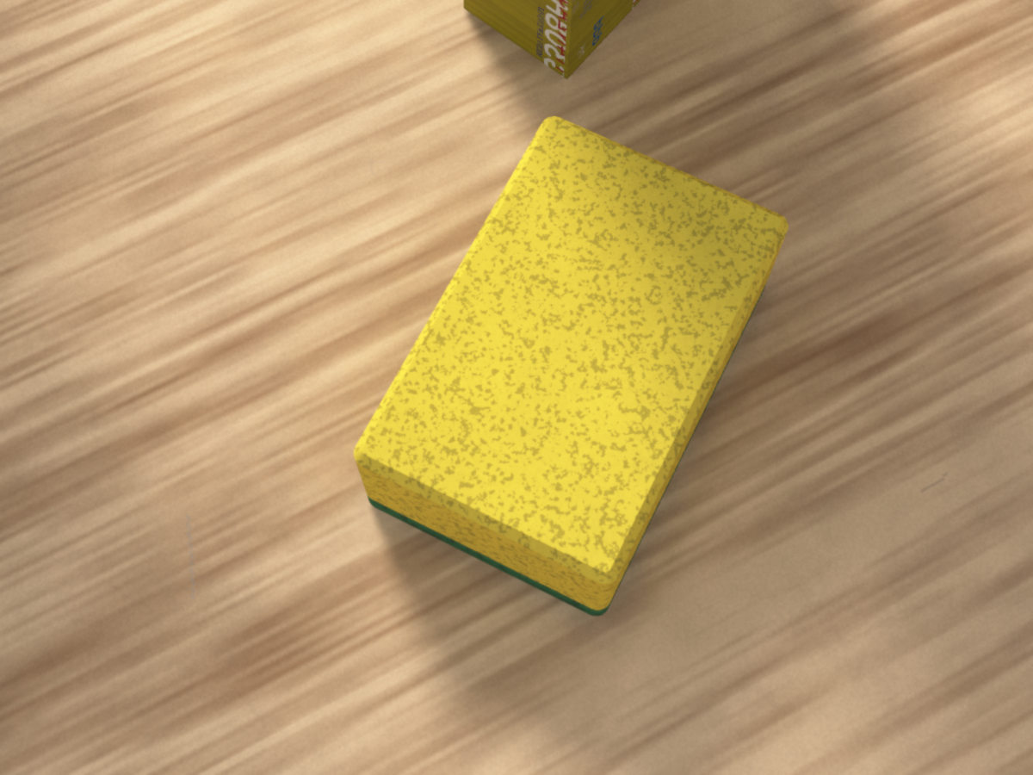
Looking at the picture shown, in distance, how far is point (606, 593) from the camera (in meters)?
0.31

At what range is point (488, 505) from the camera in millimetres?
301

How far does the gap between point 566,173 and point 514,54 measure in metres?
0.07

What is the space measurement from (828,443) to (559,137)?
9.8cm

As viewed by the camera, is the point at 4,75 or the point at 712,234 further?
the point at 4,75

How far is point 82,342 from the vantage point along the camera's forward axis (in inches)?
13.89

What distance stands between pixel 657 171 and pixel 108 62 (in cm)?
15.7

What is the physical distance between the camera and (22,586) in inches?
13.02

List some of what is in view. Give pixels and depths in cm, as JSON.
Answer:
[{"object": "sponge", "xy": [570, 363], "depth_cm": 31.2}]

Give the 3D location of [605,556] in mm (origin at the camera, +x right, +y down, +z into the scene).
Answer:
(19, 35, 297)

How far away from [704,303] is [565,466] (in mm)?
50

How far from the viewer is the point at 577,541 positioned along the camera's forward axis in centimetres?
29.8

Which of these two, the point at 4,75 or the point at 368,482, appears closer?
the point at 368,482

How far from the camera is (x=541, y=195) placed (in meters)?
0.33

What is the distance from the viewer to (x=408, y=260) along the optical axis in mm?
361

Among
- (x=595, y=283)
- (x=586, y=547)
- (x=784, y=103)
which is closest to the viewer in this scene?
(x=586, y=547)

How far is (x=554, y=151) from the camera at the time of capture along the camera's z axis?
331 millimetres

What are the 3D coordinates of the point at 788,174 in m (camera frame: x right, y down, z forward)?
(0.071, -0.056, 0.370)
